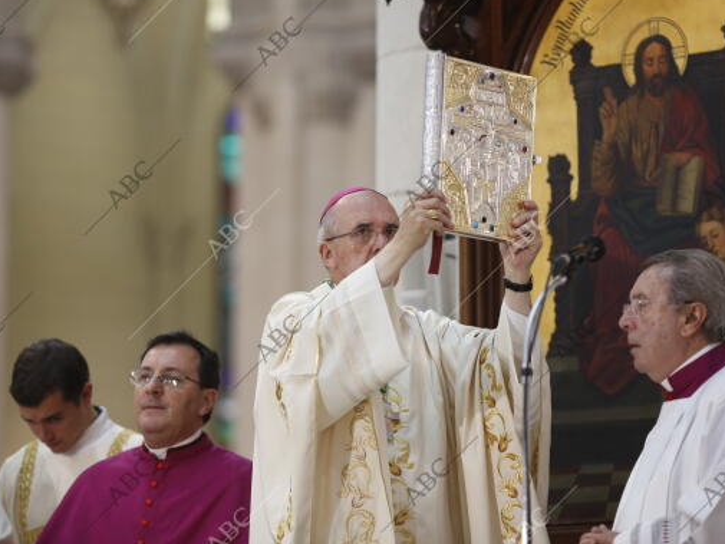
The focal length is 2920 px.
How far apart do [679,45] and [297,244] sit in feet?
55.0

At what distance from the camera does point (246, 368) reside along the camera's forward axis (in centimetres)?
2906

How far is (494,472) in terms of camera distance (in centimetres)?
1011

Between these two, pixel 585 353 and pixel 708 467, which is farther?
pixel 585 353

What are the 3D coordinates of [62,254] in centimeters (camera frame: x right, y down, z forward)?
(-326, -19, 3172)

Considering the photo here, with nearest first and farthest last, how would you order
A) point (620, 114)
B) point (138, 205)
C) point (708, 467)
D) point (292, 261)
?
point (708, 467)
point (620, 114)
point (292, 261)
point (138, 205)

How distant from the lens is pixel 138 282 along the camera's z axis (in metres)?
33.6

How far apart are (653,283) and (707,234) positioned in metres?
1.30

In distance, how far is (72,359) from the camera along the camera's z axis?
13.8m

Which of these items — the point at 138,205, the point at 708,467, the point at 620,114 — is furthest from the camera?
the point at 138,205

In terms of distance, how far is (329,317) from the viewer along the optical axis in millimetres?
9734

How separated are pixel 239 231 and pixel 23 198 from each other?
234 cm

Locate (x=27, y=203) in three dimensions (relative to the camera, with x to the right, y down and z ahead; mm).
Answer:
(-3546, -731, 30982)

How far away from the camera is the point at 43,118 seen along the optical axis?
1249 inches

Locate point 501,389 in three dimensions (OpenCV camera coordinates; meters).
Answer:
(0.48, 0.41, 10.14)

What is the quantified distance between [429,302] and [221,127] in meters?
21.2

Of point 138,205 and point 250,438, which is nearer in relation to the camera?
point 250,438

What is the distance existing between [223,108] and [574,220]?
23.0 meters

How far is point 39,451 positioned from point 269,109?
47.2 ft

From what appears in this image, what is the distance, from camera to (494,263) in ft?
37.9

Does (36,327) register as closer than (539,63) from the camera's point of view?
No

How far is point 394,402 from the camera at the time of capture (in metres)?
10.4

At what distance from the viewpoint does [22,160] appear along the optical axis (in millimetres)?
30825
